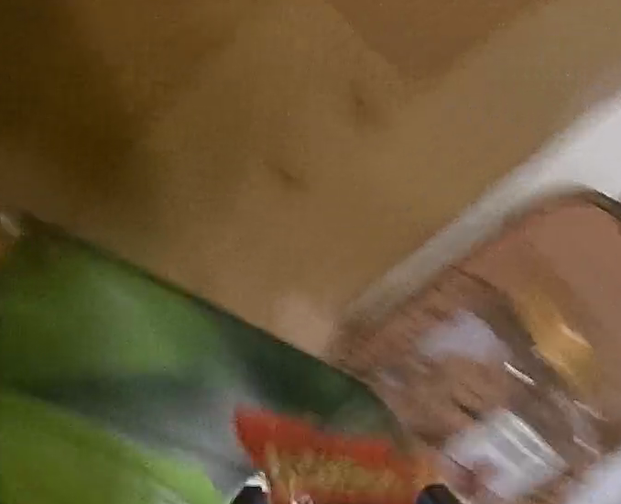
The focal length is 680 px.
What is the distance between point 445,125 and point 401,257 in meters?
0.094

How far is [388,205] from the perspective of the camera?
1.266 feet

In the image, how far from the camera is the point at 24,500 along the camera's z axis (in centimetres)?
13.4

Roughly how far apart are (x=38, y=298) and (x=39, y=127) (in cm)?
14.6

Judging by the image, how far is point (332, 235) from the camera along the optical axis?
0.392 m

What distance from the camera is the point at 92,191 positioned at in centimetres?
33.5

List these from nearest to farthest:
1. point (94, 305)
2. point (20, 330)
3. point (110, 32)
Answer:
point (20, 330) < point (94, 305) < point (110, 32)

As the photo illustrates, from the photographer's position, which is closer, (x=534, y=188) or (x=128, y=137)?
(x=128, y=137)

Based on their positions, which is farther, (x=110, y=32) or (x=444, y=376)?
(x=444, y=376)

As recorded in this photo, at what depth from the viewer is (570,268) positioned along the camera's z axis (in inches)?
16.60

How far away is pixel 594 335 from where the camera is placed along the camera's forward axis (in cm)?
47.2

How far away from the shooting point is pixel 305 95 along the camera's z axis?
0.330m

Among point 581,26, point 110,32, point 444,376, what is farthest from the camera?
point 444,376

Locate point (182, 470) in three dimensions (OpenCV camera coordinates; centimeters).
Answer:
(-3.6, 6.0, 18.2)

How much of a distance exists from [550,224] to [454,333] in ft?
0.293

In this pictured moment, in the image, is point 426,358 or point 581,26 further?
point 426,358

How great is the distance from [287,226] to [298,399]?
123 millimetres

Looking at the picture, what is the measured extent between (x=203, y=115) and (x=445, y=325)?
0.189m

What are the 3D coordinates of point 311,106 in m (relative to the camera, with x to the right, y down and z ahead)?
(0.000, -0.072, 0.335)

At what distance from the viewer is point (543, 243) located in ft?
1.327

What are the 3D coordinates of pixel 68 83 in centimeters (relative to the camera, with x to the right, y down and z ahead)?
(-11.2, -8.0, 29.8)

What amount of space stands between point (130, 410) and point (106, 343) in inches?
0.98

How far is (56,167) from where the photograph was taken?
1.055ft
